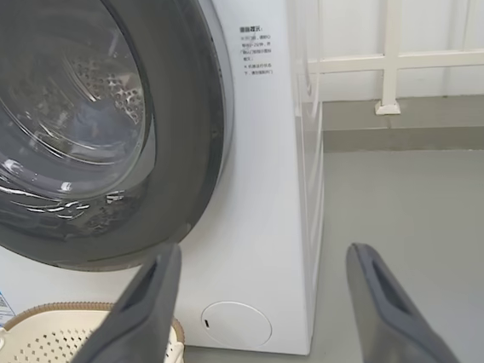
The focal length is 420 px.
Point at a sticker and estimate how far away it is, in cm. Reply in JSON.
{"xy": [256, 41], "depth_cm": 37.8}
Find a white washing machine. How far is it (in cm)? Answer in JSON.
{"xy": [158, 15], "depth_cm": 34.6}
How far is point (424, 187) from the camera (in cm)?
96.3
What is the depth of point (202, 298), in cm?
57.1
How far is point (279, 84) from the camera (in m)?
0.395
